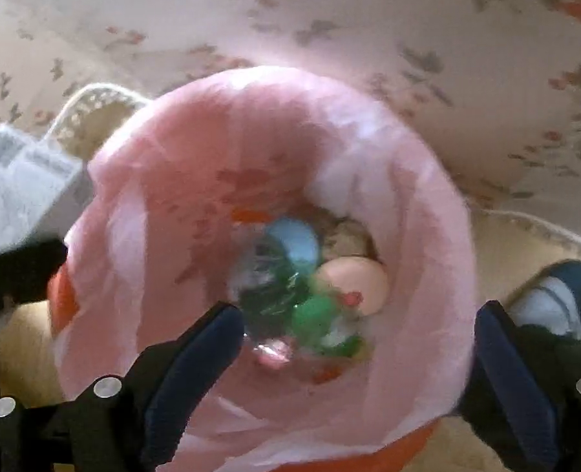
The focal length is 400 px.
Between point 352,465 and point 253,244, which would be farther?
point 253,244

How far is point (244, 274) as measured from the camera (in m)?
0.45

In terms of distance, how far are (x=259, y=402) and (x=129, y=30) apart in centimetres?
33.6

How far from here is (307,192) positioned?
0.41 meters

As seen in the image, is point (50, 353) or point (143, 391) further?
point (50, 353)

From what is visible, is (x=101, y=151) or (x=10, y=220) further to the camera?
(x=101, y=151)

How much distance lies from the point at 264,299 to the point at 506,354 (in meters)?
0.37

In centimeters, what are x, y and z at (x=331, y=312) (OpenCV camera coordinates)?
(4.3, 8.3, 41.9)

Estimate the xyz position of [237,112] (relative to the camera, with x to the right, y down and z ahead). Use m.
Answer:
(-0.039, -0.087, 0.273)

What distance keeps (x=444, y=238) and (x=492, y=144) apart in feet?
0.21

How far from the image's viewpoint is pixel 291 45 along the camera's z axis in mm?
215

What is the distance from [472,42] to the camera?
5.28 inches

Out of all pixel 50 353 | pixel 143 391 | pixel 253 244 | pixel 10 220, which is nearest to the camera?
pixel 143 391

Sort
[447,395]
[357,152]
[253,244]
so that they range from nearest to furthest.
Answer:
1. [447,395]
2. [357,152]
3. [253,244]

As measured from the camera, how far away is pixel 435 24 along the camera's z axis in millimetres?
136

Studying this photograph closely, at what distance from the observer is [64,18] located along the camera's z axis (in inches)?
8.76

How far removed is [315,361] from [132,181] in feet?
0.94

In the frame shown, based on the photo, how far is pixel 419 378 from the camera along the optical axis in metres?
0.21

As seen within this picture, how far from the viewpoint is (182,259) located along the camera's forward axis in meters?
0.40

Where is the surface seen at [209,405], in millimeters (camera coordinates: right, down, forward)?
(-75, 147, 321)

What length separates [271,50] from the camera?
9.04 inches

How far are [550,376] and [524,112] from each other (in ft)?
0.46

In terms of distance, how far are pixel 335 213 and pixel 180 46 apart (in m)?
0.24
